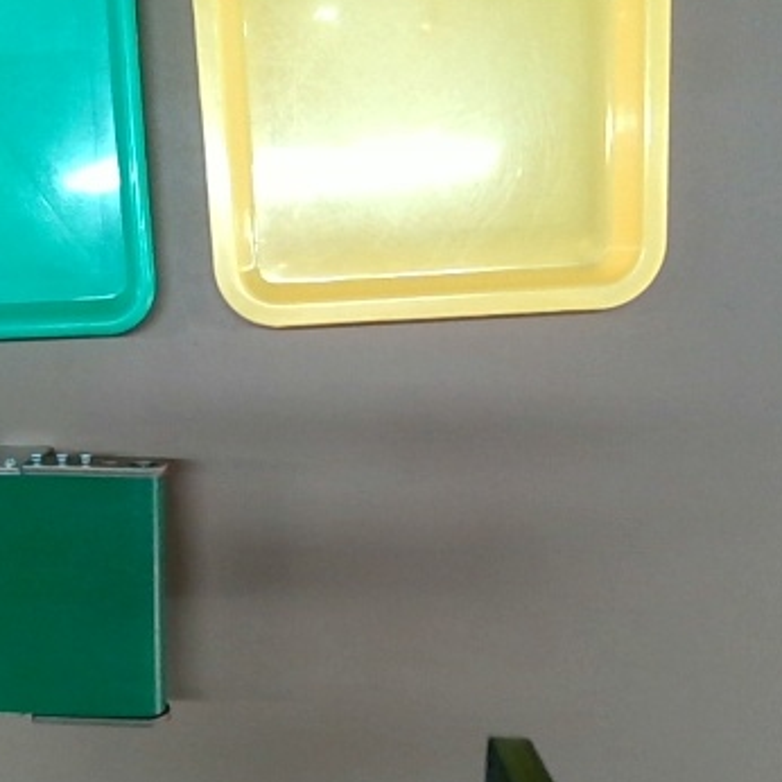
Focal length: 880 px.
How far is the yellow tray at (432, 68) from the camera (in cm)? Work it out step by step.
Actual size: about 26.5 cm
Opposite edges: (204, 109), (665, 109)
Size in pixels = 665 - 204 = 461 px
Depth = focal length * actual size / size in pixels = 880 * 26.5 / 461 = 50.6 cm
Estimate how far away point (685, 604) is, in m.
0.572
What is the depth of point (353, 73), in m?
0.518
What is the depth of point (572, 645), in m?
0.580
